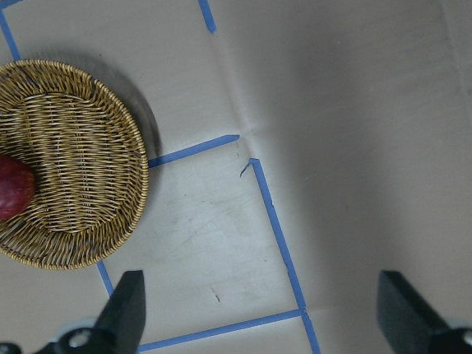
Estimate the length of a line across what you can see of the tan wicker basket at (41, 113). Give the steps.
Physical size ≈ 25.0 cm
Edges: (52, 62), (52, 268)
Size in pixels = 268 − 62 = 206 px
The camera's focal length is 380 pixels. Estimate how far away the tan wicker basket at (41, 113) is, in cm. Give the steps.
Distance = focal length × physical size / size in pixels = 380 × 25.0 / 206 = 46.1 cm
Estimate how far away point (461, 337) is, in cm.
9.8
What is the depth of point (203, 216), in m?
0.478
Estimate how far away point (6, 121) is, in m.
0.471
